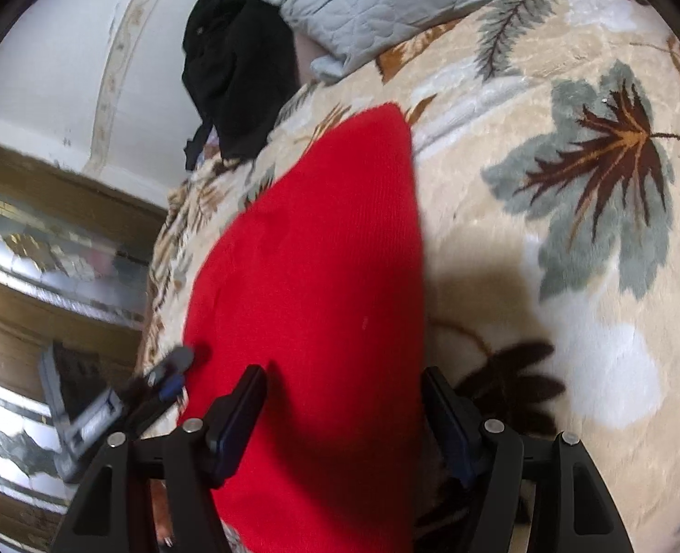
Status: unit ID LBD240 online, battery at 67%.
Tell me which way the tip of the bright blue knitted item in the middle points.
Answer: The knitted item in the middle is red, not blue, and its narrower end points toward the top of the photo.
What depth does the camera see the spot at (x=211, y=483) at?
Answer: ~2 inches
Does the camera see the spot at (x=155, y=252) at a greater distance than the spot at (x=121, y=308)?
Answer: no
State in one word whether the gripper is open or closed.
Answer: Open
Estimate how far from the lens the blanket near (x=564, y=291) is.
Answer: ~4 inches
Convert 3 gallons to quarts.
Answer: Three gallons is equal to 12 quarts.
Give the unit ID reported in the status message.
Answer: LBD240
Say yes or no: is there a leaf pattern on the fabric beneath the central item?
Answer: Yes, there is.
